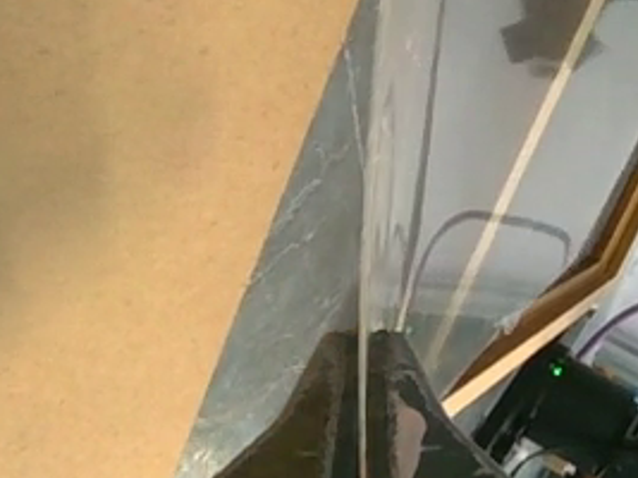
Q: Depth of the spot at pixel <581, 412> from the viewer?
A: Depth: 63.7 cm.
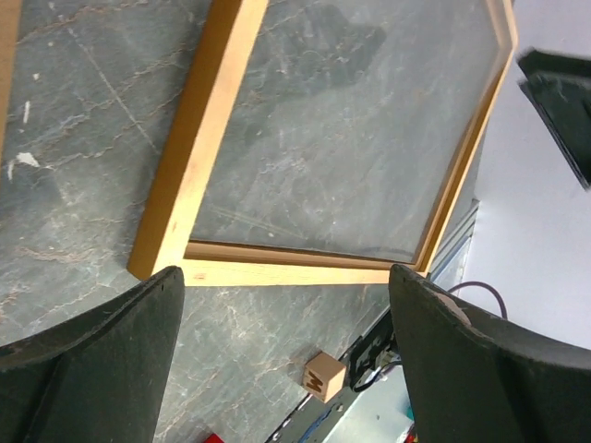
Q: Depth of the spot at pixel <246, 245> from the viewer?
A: Depth: 26.0 cm.
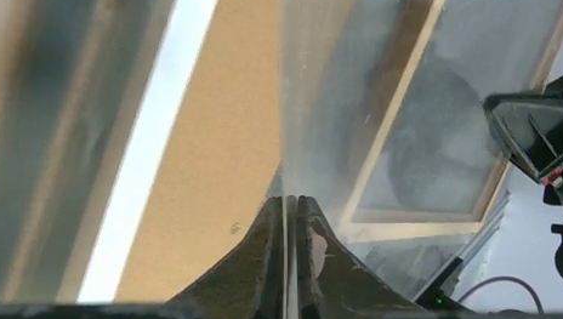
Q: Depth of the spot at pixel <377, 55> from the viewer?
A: Depth: 32.7 cm.
